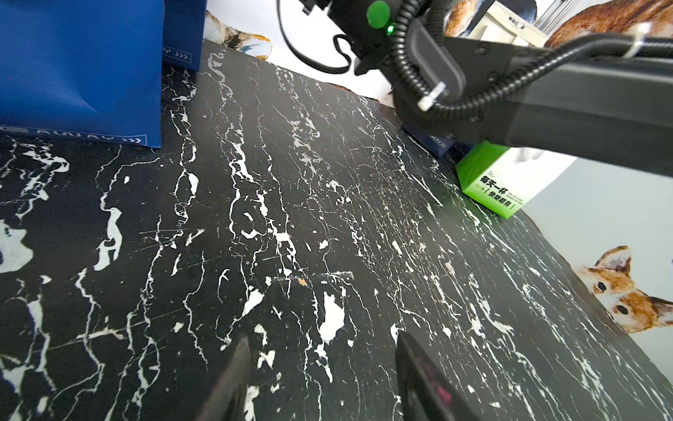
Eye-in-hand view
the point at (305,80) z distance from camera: 53 centimetres
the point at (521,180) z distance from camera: 52 centimetres
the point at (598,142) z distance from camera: 15 centimetres
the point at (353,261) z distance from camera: 29 centimetres
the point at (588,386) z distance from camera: 37 centimetres
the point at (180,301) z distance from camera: 19 centimetres
